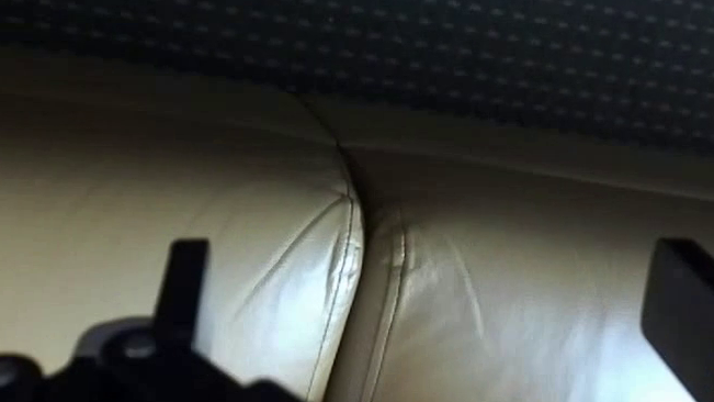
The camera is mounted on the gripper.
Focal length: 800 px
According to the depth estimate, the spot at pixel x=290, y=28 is 85.6 centimeters from the camera.
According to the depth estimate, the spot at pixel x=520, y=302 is 53.2 centimeters from the camera.
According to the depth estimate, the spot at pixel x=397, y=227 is 50.9 centimeters from the camera.
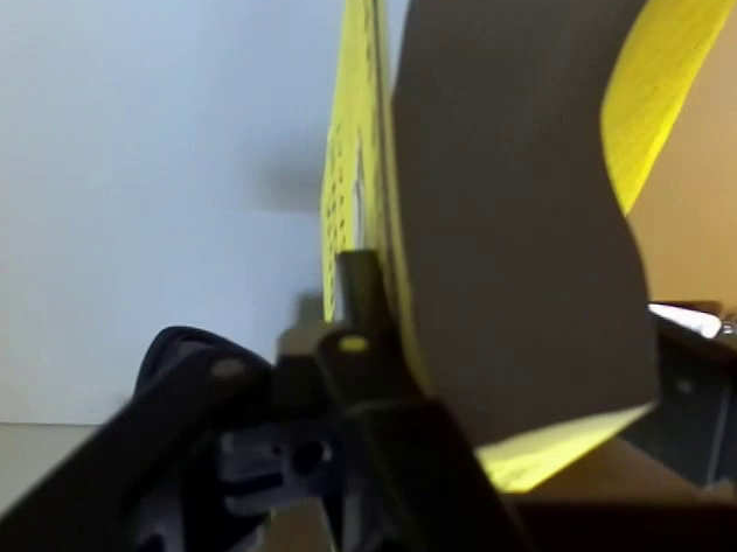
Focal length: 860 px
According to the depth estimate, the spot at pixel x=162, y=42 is 175.4 centimeters from the camera.
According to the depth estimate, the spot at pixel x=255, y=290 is 230.5 centimeters from the camera.
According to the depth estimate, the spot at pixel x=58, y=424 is 270.0 centimeters from the camera.
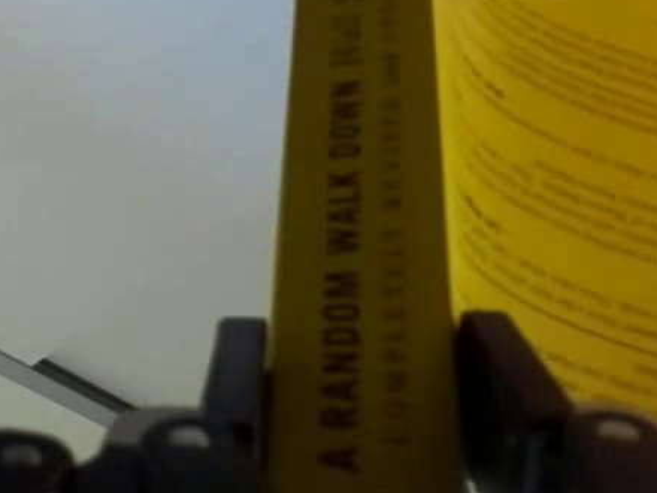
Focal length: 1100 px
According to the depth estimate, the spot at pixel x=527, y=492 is 13.9 centimeters from the camera.
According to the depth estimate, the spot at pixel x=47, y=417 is 281.1 centimeters from the camera.
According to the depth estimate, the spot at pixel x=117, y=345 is 267.9 centimeters from the camera.
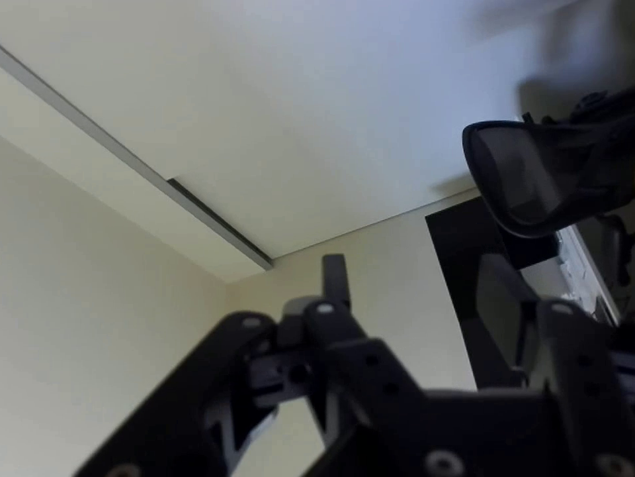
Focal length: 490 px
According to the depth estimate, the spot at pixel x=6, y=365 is 189.2 centimeters from the camera.
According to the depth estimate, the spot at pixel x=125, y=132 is 220.4 centimeters from the camera.
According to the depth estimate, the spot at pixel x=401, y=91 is 207.4 centimeters from the camera.
